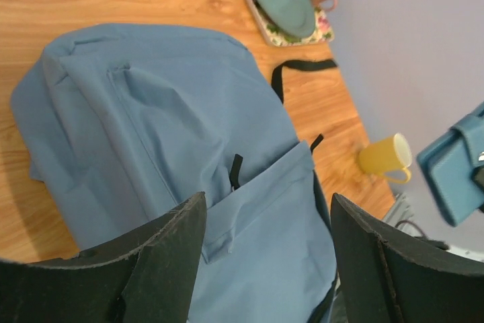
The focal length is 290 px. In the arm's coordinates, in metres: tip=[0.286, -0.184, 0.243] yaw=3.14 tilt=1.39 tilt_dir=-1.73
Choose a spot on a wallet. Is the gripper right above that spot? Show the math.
Wallet: pixel (482, 141)
Spot straight below the gripper: (124, 250)
Offset right in the picture ≈ 0.188 m
Offset up in the picture ≈ 0.077 m
Picture right, in the arm's axes = (cos(yaw), sin(yaw)) = (cos(3.14), sin(3.14)) = (-1.000, 0.002)
Picture up, in the arm's axes = (-sin(yaw), cos(yaw)) = (-0.002, -1.000)
Move = offset right × picture right + offset up × picture up = 0.188 × (-1.000, 0.002) + 0.077 × (-0.002, -1.000) = (-0.188, -0.077) m
New position = tip + move = (0.286, -0.184) + (-0.188, -0.077) = (0.098, -0.261) m
Length of the move = √((-0.188)² + (-0.077)²) = 0.203 m
Lined up (within 0.02 m)? 0.203 ≥ 0.02, so no
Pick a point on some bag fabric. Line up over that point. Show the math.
Bag fabric: pixel (151, 117)
Spot straight below the gripper: (124, 250)
Offset right in the picture ≈ -0.036 m, after correcting for the viewing angle (in raw pixels, the point is right of the landing spot)
Offset up in the picture ≈ 0.088 m
Picture right, in the arm's axes = (cos(yaw), sin(yaw)) = (cos(3.14), sin(3.14)) = (-1.000, 0.002)
Picture up, in the arm's axes = (-sin(yaw), cos(yaw)) = (-0.002, -1.000)
Move = offset right × picture right + offset up × picture up = -0.036 × (-1.000, 0.002) + 0.088 × (-0.002, -1.000) = (0.036, -0.088) m
New position = tip + move = (0.286, -0.184) + (0.036, -0.088) = (0.322, -0.272) m
Length of the move = √(0.036² + (-0.088)²) = 0.095 m
Lined up to begin with (within 0.02 m)? 0.095 ≥ 0.02, so no
